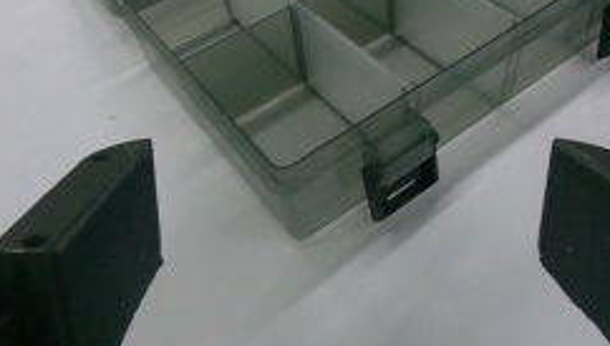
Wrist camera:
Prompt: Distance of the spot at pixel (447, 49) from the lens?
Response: Its depth is about 21.6 centimetres.

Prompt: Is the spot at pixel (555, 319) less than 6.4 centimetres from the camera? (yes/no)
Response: No

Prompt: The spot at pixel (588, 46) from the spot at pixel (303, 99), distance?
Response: Approximately 12.1 centimetres.

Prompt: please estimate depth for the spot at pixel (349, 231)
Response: It's roughly 18.4 centimetres from the lens.

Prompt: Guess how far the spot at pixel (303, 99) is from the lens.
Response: 22.3 centimetres, roughly.

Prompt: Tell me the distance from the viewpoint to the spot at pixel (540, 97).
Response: 21.1 centimetres or so.

